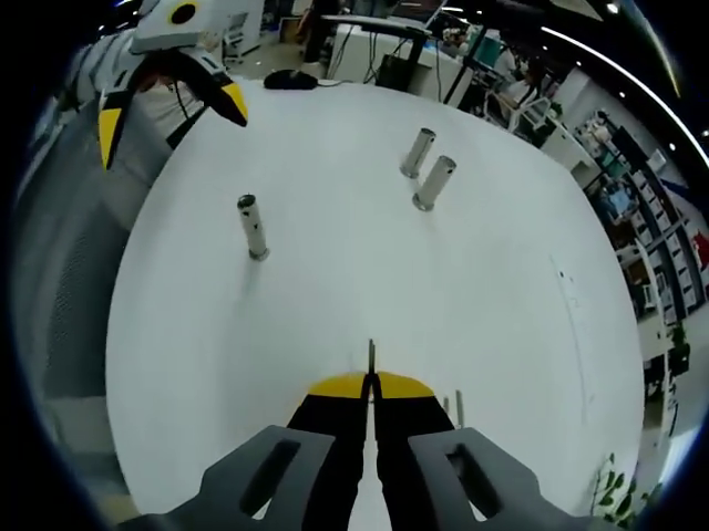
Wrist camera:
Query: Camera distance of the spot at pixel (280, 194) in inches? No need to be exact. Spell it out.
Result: nine inches
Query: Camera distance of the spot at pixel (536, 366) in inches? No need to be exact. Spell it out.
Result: eight inches
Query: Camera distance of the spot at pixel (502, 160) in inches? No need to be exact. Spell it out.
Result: fifteen inches
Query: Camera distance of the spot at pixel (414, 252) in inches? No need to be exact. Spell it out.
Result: nine inches
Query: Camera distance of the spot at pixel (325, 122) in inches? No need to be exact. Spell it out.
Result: twelve inches
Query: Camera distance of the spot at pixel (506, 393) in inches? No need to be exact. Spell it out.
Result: seven inches
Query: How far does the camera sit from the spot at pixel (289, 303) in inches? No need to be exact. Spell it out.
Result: seven inches
